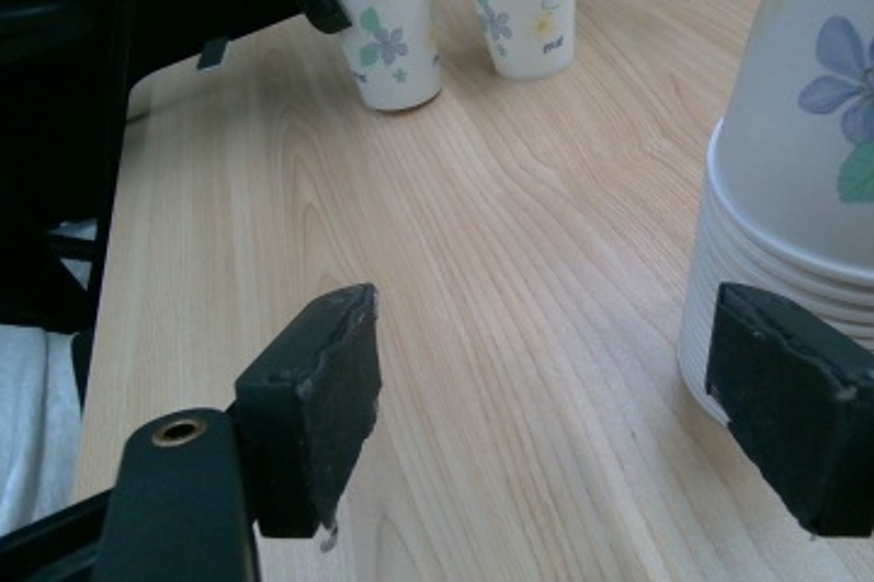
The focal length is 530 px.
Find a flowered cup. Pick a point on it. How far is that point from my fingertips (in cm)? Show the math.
Where the fingertips would meet: at (543, 331), depth ~ 11.2 cm
Flowered cup: at (389, 42), depth ~ 29.9 cm
Ahead = object depth - fingertip depth = 29.9 - 11.2 = 18.7 cm
Right of the fingertips ~ -7.2 cm
Down from the fingertips ~ -15.1 cm
Distance = sqrt(ahead**2 + right**2 + down**2) = sqrt(18.7**2 + (-7.2)**2 + (-15.1)**2) = 25.1 cm
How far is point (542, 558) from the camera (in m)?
0.17
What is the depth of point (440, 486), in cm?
19.1
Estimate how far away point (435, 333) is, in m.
0.23
